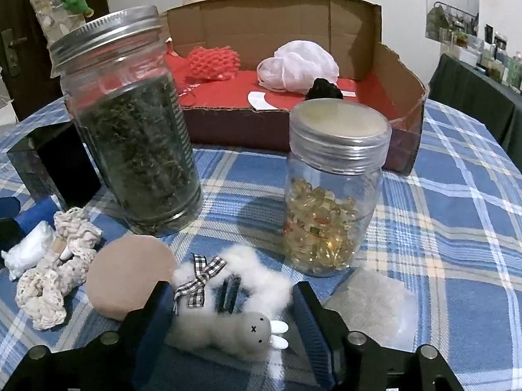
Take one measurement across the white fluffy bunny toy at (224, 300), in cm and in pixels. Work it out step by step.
Actual span ≈ 5.0 cm
Edge pixels: (177, 296), (286, 306)
Span in the image = √((286 - 177)² + (306 - 296)²) = 109 px
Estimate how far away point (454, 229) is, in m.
0.13
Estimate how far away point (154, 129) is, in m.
0.12
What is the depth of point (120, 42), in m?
0.08
